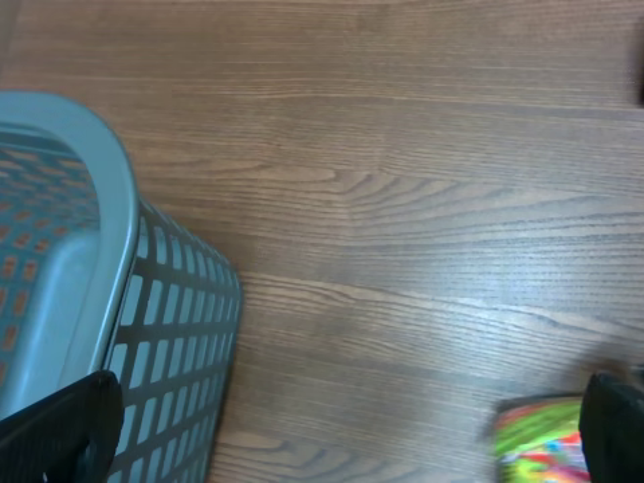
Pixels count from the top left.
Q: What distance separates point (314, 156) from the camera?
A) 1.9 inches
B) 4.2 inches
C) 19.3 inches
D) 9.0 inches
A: C
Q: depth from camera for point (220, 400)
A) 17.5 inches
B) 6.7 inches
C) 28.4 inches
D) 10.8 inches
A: A
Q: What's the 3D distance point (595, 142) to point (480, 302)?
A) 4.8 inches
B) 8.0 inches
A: B
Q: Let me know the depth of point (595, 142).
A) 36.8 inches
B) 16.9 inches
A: B
